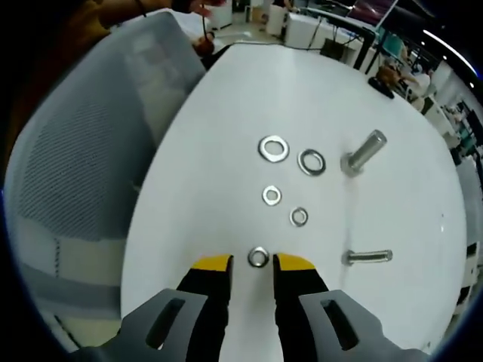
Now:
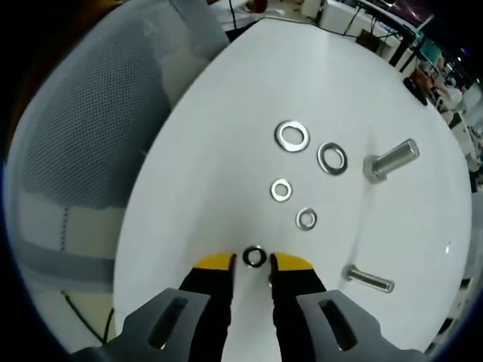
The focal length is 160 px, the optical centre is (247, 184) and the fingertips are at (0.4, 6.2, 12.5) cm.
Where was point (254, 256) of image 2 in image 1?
[258, 258]
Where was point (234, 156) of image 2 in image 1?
[225, 172]
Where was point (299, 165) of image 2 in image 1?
[283, 172]
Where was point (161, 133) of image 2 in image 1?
[153, 164]
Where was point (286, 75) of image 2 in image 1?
[260, 96]
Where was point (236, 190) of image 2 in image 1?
[231, 201]
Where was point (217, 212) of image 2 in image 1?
[216, 222]
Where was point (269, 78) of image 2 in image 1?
[246, 101]
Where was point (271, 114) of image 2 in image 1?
[251, 132]
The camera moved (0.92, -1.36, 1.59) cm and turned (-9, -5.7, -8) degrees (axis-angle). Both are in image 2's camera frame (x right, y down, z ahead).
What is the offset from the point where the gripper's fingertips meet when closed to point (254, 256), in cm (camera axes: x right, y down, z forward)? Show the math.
Match in image 1: (258, 258)
Lens distortion: small
Without the rotation = (258, 258) rotated by (9, 5.7, 8) degrees = (265, 232)
Shift in y = 232 - 256 = -24 px
Pixels from centre = 232 - 184 = 48 px
Depth = (focal length * move down - pixels from centre * move ahead) / shift = (160 * (-1.36) - 48 * 1.59) / (-24) = (-217.6 - 76.32) / (-24) = -293.92 / (-24) = 12.2 cm
Right of the camera ~ 0.6 cm
Down from the camera ~ 5.9 cm
From the fingertips = (right, down, depth) - fingertips = (0.6, 5.9, 12.2) - (0.4, 6.2, 12.5) = (0.2, -0.3, -0.3) cm
Between the fingers? yes
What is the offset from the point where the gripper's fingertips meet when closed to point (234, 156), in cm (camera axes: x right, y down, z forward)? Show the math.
Match in image 1: (225, 172)
Lens distortion: small
Without the rotation = (225, 172) rotated by (9, 5.7, 8) degrees = (244, 145)
Shift in y = 145 - 156 = -11 px
Pixels from centre = 145 - 184 = -39 px
Depth = (focal length * move down - pixels from centre * move ahead) / shift = (160 * (-1.36) - (-39) * 1.59) / (-11) = (-217.6 - (-62.01)) / (-11) = -155.59 / (-11) = 14.1 cm
Right of the camera = (x - centre x) * depth / focal length = (234 - 247) * 14.1 / 160 = -1.1 cm
Down from the camera = (y - centre y) * depth / focal length = (156 - 184) * 14.1 / 160 = -2.5 cm
From the fingertips = (right, down, depth) - fingertips = (-1.1, -2.5, 14.1) - (0.4, 6.2, 12.5) = (-1.5, -8.7, 1.6) cm
Between the fingers? no
